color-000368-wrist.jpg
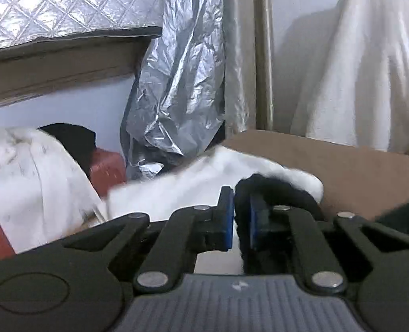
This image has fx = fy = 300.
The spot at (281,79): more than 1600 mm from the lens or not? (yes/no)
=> no
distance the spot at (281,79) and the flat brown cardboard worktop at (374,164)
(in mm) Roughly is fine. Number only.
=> 670
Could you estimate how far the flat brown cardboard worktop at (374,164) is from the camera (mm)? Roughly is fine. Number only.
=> 648
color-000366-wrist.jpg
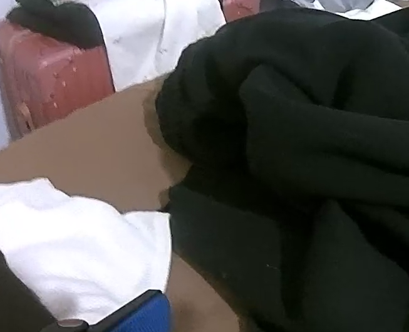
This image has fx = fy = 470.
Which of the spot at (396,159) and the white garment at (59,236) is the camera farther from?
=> white garment at (59,236)
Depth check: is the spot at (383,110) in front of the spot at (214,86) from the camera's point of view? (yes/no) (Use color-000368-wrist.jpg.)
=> yes
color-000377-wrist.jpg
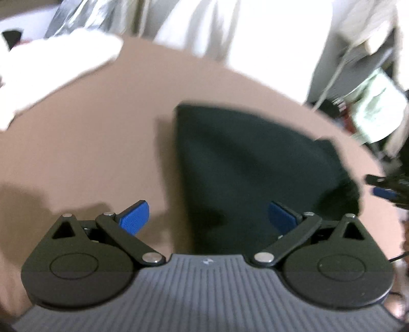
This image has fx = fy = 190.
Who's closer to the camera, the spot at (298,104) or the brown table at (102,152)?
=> brown table at (102,152)
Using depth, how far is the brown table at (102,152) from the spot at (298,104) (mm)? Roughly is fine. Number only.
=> 673
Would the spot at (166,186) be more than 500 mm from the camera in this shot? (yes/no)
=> no
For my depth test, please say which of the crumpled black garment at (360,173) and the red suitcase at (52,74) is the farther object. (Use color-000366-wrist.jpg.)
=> red suitcase
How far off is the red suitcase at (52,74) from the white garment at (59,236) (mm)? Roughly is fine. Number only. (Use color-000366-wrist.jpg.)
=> 328
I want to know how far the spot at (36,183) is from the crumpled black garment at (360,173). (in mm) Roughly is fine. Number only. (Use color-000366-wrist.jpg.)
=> 300
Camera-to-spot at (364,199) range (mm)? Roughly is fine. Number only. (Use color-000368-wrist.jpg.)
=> 526
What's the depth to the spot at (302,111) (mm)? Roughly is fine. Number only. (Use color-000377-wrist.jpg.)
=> 601
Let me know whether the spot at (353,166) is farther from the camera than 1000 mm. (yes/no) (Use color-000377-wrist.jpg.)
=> no
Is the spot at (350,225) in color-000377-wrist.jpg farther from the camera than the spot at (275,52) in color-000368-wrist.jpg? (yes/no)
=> no
